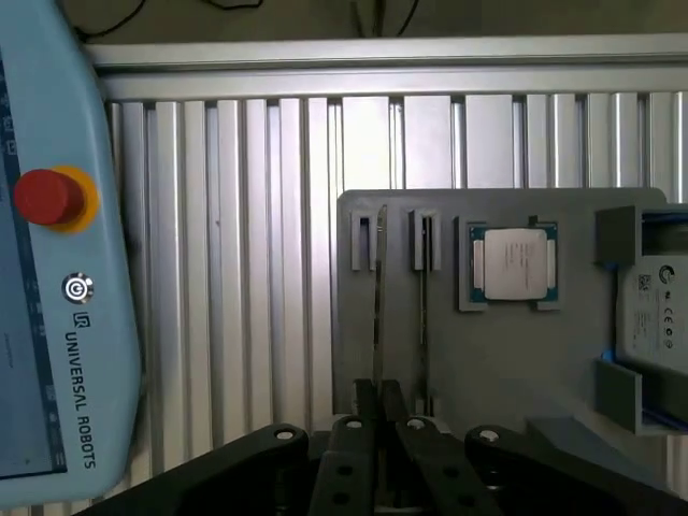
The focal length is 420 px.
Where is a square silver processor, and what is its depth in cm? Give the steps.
Pixel: (514, 260)
Edges: (474, 264), (555, 264)
Size in pixels = 555 - 474 = 81 px
Physical size: about 4.8 cm
Depth = focal length * physical size / size in pixels = 420 * 4.8 / 81 = 24.9 cm
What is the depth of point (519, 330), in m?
0.265
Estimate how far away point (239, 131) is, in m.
0.272
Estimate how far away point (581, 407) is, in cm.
26.6
